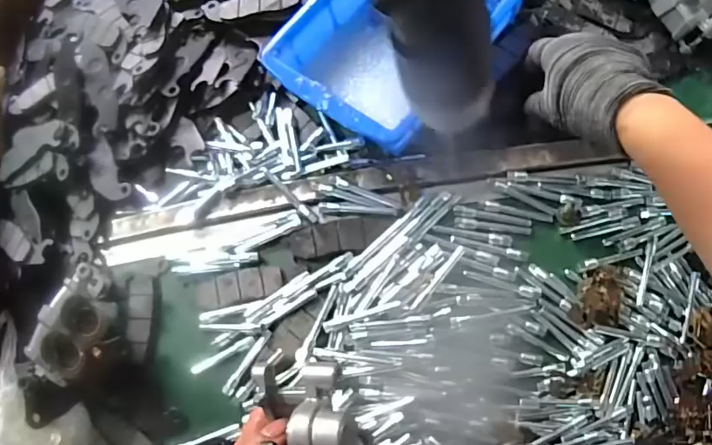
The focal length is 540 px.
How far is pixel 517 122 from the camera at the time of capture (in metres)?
0.41

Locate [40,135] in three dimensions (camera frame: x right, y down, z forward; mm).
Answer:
(-294, -84, 427)

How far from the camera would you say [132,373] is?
1.341ft

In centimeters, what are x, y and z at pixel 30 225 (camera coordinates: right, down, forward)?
(-30.3, -0.5, 42.9)

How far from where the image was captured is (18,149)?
0.42 m

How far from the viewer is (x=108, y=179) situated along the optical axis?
44.2 cm

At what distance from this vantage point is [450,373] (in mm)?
376

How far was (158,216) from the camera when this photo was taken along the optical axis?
0.45 meters

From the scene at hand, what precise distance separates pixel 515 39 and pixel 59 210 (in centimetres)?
44.1

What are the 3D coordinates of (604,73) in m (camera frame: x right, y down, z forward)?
(0.159, -0.102, 0.317)

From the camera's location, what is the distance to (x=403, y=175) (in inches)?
16.52

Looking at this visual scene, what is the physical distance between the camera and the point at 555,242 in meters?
0.40

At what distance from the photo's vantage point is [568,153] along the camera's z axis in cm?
41.2
